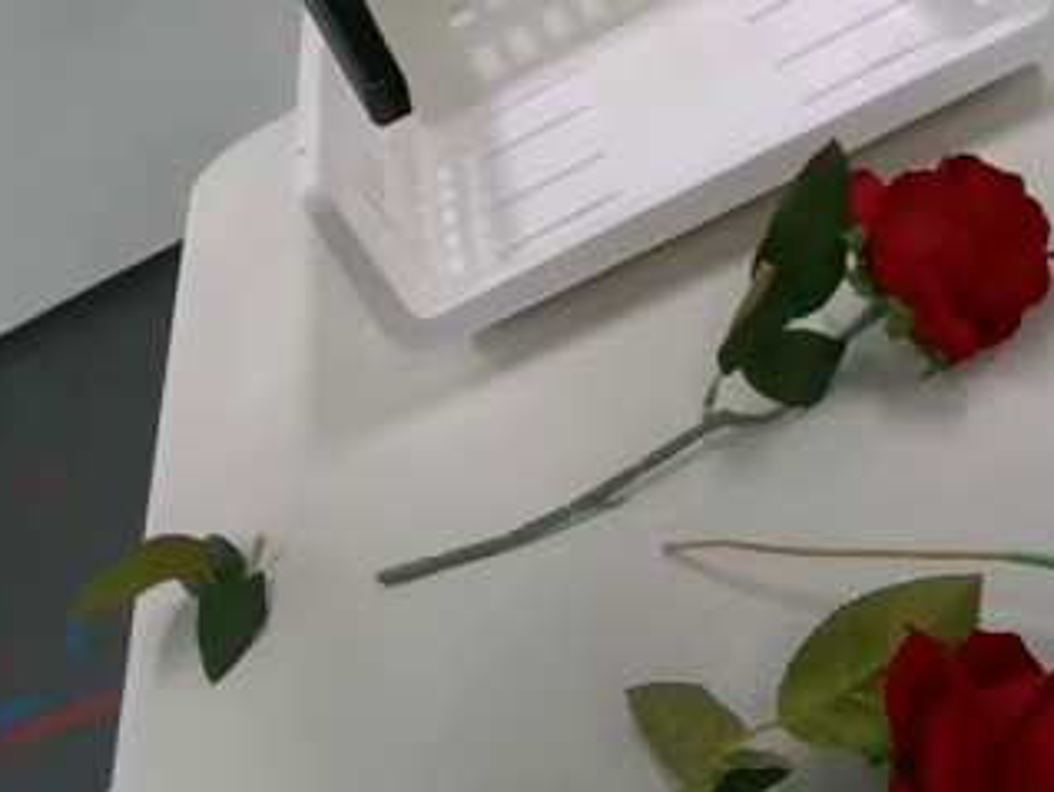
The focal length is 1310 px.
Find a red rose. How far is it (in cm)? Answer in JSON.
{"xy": [969, 256], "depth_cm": 47.0}
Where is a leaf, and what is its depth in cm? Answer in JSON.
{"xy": [836, 684], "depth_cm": 40.0}
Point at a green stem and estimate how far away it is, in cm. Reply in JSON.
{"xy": [724, 419], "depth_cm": 54.1}
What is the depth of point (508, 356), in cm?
64.9
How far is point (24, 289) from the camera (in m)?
2.831
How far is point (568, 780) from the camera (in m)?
0.455
